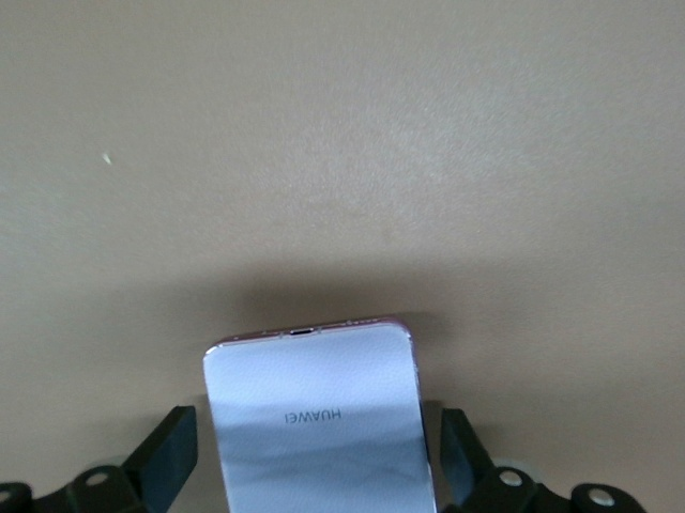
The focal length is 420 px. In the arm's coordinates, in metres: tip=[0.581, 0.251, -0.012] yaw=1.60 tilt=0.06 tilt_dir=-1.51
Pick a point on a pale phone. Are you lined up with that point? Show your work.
Pale phone: pixel (318, 417)
Spot straight below the gripper: (319, 417)
Gap right in the image ≈ 0.003 m
Gap up in the image ≈ 0.013 m
Image right, in the arm's axes = (cos(yaw), sin(yaw)) = (cos(1.60), sin(1.60)) = (-0.029, 1.000)
Image up, in the arm's axes = (-sin(yaw), cos(yaw)) = (-1.000, -0.029)
Move = gap right * image right + gap up * image up = 0.003 * (-0.029, 1.000) + 0.013 * (-1.000, -0.029) = (-0.013, 0.003) m
New position = tip + move = (0.581, 0.251) + (-0.013, 0.003) = (0.568, 0.254) m
Length of the move = sqrt((-0.013)^2 + 0.003^2) = 0.013 m
Lined up (within 0.02 m)? 0.013 < 0.02, so yes
